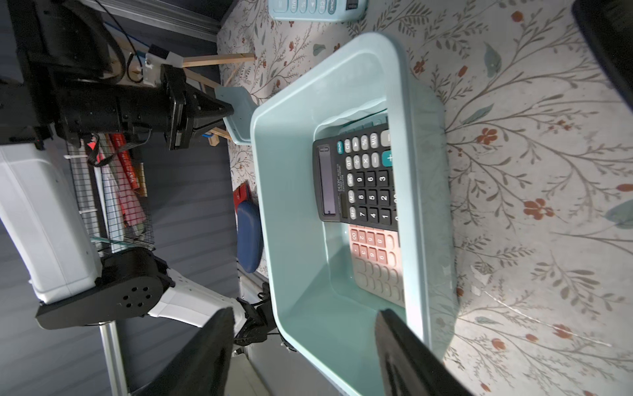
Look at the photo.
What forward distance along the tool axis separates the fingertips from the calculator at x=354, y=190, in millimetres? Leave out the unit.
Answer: 211
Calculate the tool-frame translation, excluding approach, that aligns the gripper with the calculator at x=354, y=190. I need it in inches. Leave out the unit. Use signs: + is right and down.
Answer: [2.5, 1.7]
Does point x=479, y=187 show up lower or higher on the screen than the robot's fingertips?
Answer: higher
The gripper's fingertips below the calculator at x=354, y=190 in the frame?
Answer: yes
